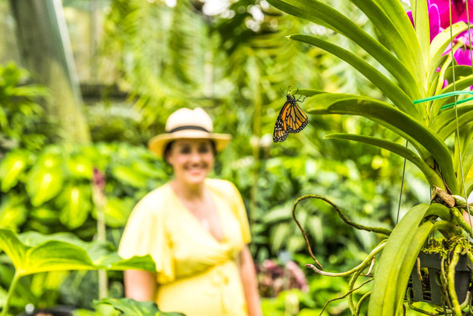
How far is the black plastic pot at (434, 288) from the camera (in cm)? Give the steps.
Opposite edges: (411, 278), (470, 278)
True size ≈ 6.4 cm
Size in the image = 470 − 411 = 59 px
Focal length ≈ 390 px
Depth = focal length × true size ÷ size in the image = 390 × 6.4 ÷ 59 = 42.3 cm
